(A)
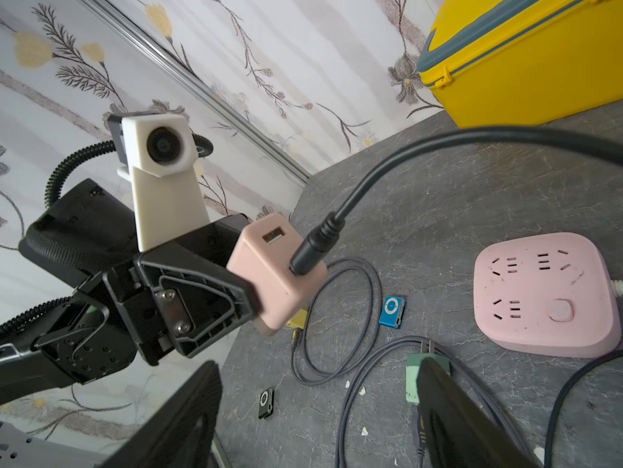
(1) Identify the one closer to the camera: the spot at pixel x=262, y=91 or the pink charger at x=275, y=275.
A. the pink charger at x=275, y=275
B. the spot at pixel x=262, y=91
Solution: A
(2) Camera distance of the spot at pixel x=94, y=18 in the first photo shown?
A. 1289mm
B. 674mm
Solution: B
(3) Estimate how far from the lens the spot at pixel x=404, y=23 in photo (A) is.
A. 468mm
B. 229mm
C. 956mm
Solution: A
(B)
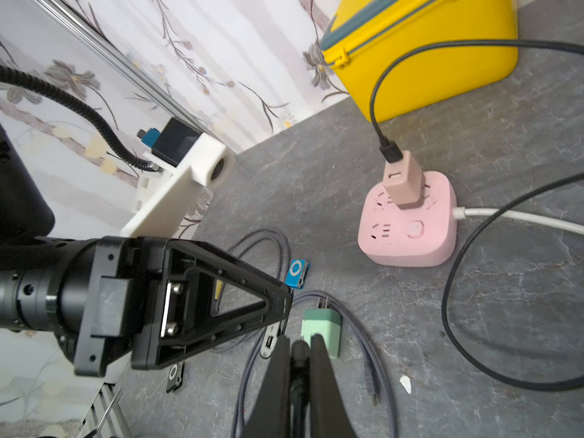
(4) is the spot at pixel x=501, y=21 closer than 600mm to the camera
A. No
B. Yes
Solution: B
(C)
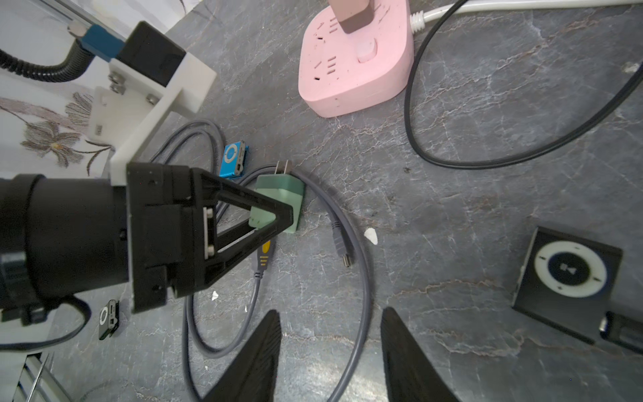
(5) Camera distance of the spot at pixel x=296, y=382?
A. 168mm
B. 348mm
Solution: A
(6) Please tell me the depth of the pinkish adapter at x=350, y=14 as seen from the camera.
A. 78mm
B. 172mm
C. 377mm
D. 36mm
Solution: B
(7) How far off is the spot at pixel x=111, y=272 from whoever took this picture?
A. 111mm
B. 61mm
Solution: A
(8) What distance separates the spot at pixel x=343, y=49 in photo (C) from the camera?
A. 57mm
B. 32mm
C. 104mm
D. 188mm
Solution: D
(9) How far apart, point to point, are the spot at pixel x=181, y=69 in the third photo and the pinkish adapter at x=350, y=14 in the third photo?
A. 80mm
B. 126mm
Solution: B
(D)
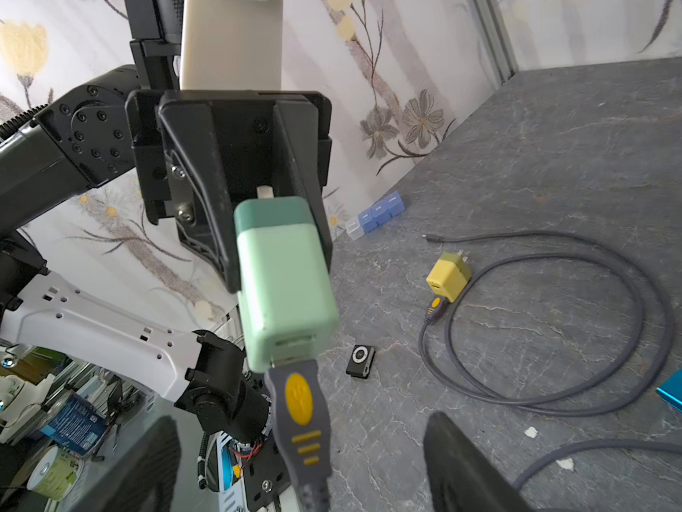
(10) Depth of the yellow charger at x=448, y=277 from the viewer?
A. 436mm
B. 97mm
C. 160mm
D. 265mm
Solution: A
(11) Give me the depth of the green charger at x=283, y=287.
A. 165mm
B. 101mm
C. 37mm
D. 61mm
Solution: B
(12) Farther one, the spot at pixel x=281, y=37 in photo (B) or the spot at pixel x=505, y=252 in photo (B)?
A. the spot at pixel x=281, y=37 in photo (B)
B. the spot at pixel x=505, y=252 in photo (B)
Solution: A
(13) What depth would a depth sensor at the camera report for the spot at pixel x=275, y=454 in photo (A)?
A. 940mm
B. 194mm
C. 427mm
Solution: C
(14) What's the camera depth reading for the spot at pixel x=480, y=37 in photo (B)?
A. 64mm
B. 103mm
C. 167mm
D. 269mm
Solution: D
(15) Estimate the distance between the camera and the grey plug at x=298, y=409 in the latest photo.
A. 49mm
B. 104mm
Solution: B
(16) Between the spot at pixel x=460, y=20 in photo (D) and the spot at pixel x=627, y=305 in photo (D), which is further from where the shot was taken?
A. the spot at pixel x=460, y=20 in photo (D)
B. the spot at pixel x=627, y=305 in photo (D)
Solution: A
